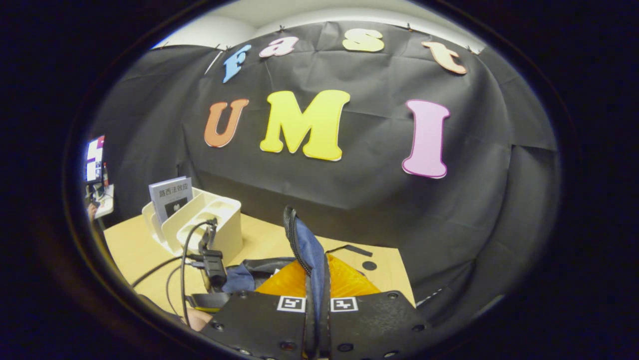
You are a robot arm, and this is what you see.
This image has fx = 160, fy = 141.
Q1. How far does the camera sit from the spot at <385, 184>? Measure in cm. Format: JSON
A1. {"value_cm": 52.3}

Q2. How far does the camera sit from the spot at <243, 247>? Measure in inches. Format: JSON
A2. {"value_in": 21.2}

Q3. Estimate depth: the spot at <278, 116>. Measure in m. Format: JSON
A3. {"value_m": 0.604}

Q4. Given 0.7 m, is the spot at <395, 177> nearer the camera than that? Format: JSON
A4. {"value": true}

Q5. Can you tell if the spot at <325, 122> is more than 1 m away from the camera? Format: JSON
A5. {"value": false}

